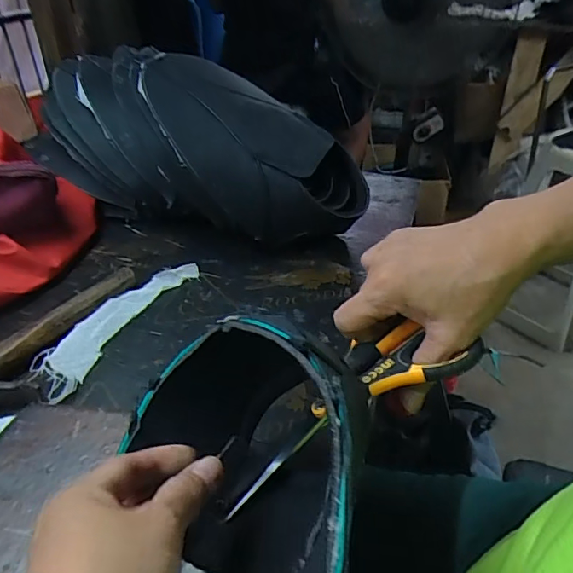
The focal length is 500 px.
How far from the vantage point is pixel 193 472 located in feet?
0.786

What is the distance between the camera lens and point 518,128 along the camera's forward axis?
1.728 metres

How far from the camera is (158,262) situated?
21.20 inches

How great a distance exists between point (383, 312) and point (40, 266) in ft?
1.183

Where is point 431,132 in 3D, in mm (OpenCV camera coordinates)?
(404, -428, 1378)

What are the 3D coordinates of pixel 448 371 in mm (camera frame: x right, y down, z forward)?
(97, 51, 297)

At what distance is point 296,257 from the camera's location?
1.762 feet

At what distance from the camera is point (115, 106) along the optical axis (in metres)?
0.533

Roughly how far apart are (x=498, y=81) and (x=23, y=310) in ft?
5.625

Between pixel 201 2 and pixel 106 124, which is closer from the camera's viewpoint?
pixel 106 124

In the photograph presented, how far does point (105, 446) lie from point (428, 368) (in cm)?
21.4

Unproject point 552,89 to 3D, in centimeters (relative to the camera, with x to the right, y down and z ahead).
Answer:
(82.4, -61.0, 153.7)

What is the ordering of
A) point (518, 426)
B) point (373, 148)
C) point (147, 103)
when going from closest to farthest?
point (147, 103), point (518, 426), point (373, 148)

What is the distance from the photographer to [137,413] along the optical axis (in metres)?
0.299

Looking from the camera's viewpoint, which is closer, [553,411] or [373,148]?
[553,411]

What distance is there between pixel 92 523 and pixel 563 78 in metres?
1.798

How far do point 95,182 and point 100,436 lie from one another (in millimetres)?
355

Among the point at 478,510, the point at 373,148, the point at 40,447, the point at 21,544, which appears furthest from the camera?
the point at 373,148

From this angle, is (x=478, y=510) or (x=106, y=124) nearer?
(x=478, y=510)

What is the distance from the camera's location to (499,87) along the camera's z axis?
1.717 m

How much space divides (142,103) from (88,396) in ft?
0.979

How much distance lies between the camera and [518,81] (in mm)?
1596

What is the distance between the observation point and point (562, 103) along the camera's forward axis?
1.658 m
